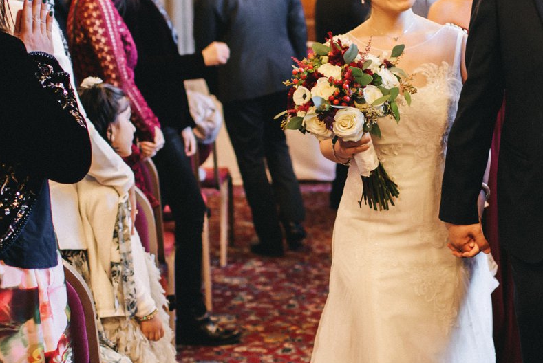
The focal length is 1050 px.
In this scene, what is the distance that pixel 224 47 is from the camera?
5.44m

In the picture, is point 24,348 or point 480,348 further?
point 480,348

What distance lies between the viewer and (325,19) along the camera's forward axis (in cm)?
611

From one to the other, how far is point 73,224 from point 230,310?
2.06 metres

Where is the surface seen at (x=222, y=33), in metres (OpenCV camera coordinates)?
(-0.28, -0.88, 6.24)

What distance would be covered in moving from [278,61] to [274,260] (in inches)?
45.9

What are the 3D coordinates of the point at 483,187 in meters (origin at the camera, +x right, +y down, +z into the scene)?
(0.59, 0.02, 2.89)

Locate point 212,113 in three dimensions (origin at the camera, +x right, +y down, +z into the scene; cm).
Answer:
(-31, -37, 567)

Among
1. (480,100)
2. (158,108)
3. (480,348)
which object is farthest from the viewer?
(158,108)

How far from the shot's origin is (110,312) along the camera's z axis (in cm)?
324

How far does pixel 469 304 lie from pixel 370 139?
58 cm

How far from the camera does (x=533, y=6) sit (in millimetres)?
2490

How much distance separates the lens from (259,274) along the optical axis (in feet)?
19.1

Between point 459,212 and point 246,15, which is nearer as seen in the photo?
point 459,212

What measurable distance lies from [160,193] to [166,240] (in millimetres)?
523

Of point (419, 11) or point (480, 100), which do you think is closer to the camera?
point (480, 100)

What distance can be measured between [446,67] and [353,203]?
482 mm

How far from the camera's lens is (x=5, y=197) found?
2128 millimetres

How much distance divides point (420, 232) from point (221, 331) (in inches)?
76.3

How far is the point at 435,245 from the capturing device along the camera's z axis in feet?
9.77

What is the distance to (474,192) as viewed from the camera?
267cm

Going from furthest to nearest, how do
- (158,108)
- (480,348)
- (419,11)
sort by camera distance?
(419,11), (158,108), (480,348)

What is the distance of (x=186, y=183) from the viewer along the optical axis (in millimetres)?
4527
